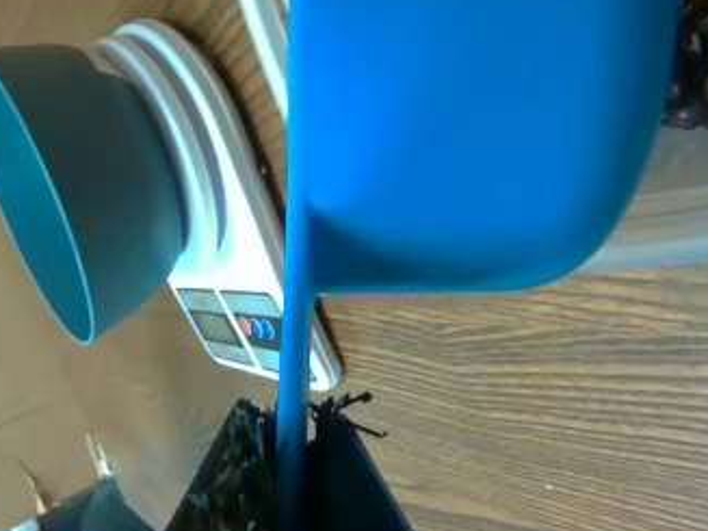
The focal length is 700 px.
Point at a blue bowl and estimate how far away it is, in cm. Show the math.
Position in the image: (66, 135)
Edges: (22, 47), (140, 303)
Size in pixels = sqrt((140 - 22)**2 + (303 - 47)**2) = 282 px
Actual size ~ 13.6 cm
Distance from the camera = focal length * actual size / size in pixels = 700 * 13.6 / 282 = 33.8 cm
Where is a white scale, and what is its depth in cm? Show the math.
Position in the image: (230, 267)
Edges: (147, 22), (266, 375)
Size in pixels = sqrt((266 - 147)**2 + (375 - 22)**2) = 373 px
Actual size ~ 21.2 cm
Distance from the camera = focal length * actual size / size in pixels = 700 * 21.2 / 373 = 39.8 cm
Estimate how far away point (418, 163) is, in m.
0.083
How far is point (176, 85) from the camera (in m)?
0.344
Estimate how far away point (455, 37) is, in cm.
8.3
